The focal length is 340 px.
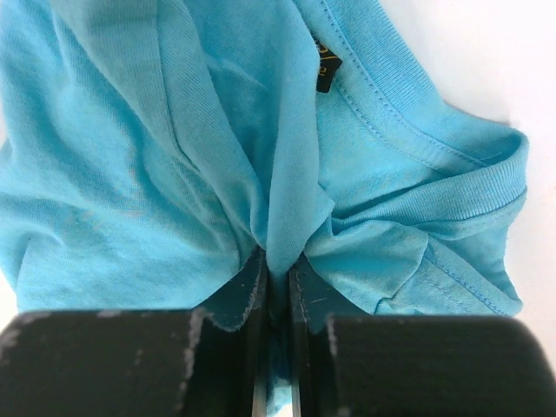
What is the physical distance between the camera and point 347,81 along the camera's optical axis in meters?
0.116

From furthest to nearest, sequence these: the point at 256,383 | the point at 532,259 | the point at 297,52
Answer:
the point at 532,259 → the point at 297,52 → the point at 256,383

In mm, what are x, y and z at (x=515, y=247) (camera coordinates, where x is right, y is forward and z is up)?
(106, 152, -16)

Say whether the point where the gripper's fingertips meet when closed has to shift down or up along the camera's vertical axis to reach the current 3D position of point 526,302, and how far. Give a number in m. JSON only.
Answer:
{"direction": "down", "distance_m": 0.029}

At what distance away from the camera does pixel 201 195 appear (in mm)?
132

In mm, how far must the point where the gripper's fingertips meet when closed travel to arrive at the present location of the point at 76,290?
94

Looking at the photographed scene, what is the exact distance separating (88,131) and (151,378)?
117mm

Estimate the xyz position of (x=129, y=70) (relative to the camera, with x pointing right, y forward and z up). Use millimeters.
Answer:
(-51, 111, 46)

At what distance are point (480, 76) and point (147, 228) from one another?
136 millimetres

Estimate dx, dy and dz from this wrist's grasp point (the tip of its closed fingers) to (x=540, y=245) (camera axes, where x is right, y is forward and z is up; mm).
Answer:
(117, 1, 1)

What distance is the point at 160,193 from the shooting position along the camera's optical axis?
0.135 m

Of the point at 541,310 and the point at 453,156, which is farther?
the point at 541,310

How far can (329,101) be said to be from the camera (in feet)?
0.393

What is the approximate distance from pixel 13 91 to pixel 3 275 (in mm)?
99

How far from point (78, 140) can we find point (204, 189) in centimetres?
4.9

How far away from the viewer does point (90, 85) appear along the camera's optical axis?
0.115 m

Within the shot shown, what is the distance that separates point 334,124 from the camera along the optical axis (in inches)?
4.83

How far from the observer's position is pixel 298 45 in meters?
0.107

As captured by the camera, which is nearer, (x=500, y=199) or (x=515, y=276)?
(x=500, y=199)

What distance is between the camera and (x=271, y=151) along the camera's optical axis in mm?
126

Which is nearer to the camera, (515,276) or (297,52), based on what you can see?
(297,52)

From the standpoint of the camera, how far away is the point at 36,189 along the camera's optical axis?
12.9 centimetres

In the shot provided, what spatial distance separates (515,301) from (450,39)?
0.361 ft

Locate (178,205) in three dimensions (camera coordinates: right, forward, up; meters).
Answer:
(-0.042, 0.136, 0.002)

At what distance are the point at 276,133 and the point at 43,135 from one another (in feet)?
0.277

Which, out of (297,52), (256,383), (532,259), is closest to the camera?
(256,383)

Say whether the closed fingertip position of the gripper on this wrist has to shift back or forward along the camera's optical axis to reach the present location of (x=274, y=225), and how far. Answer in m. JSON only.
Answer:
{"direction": "back", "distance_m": 0.030}
